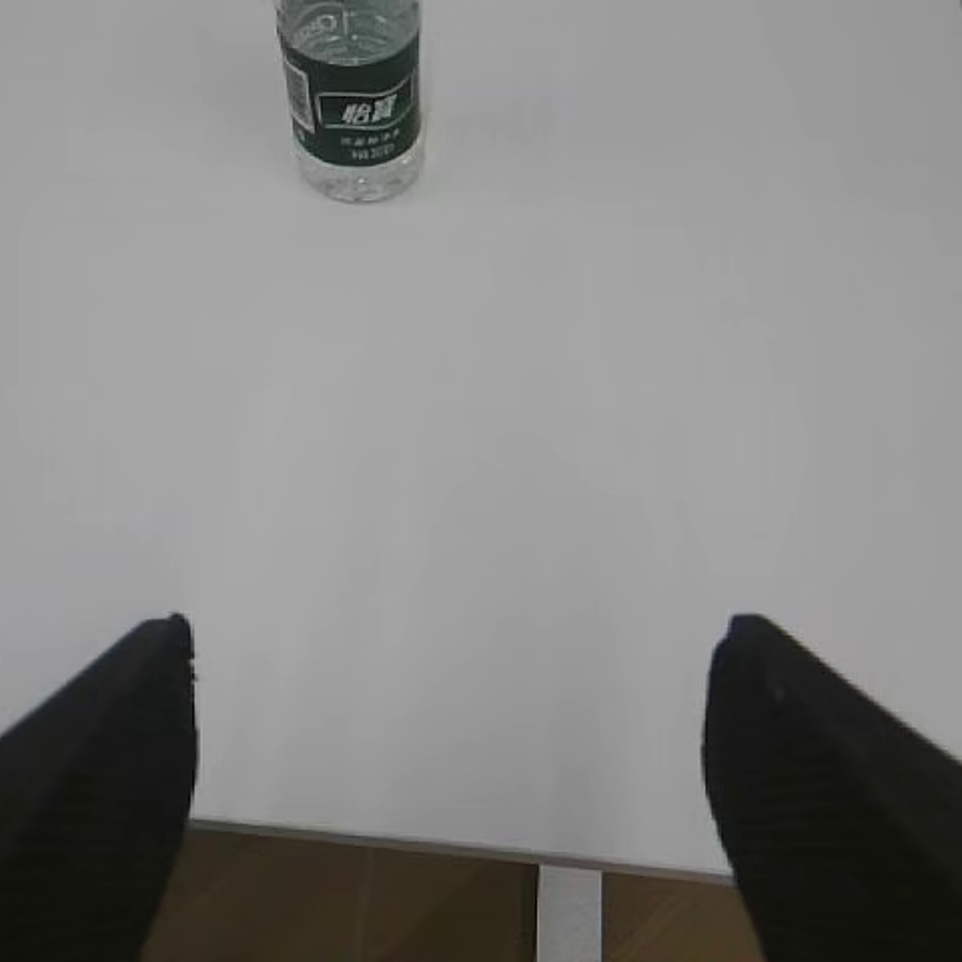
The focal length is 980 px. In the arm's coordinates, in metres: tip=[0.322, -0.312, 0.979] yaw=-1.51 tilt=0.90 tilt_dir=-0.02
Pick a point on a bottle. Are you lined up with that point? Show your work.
Bottle: pixel (351, 51)
Spot straight below the gripper: (365, 833)
Offset right in the image ≈ -0.017 m
Offset up in the image ≈ 0.283 m
Image right, in the arm's axes = (cos(yaw), sin(yaw)) = (cos(-1.51), sin(-1.51)) = (0.061, -0.998)
Image up, in the arm's axes = (-sin(yaw), cos(yaw)) = (0.998, 0.061)
Move = offset right × image right + offset up × image up = -0.017 × (0.061, -0.998) + 0.283 × (0.998, 0.061) = (0.281, 0.034) m
Target = tip + move = (0.322, -0.312) + (0.281, 0.034) = (0.603, -0.278) m
Length of the move = √(0.281² + 0.034²) = 0.283 m
Lined up (within 0.02 m)? 0.283 ≥ 0.02, so no
